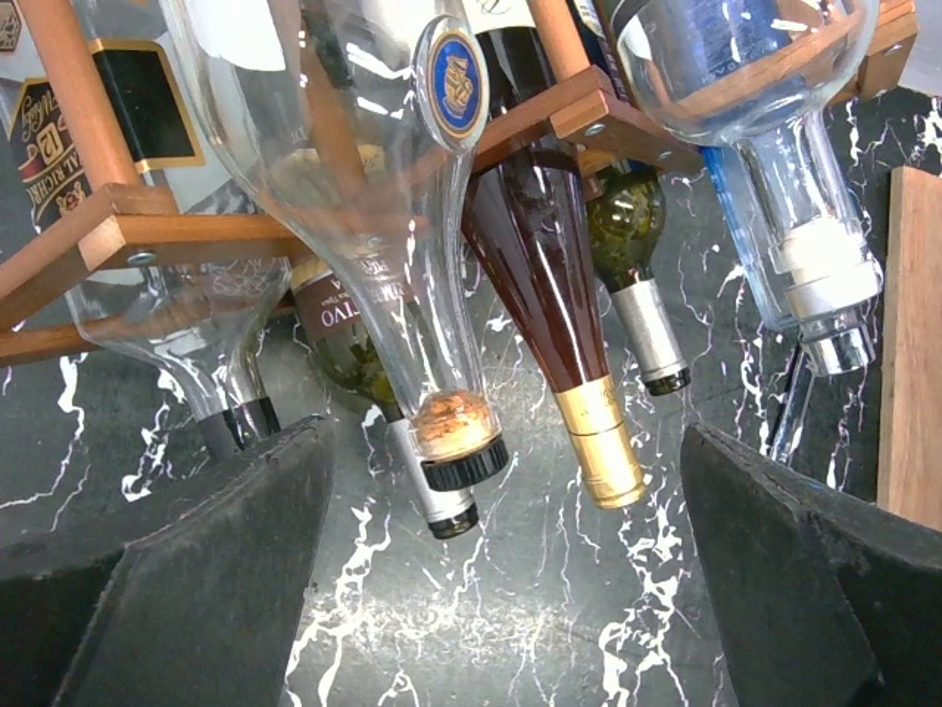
fingertip-to-wine bottle at (x=524, y=199) lateral offset (cm)	right by 0.6
jaw tips to the dark bottle at (x=629, y=206) forward along the tool axis (cm)	22.3
lateral gap from the fingertips to the dark bottle at (x=629, y=206) (cm)	right by 6.8
the wine rack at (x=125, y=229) left/right of gripper	left
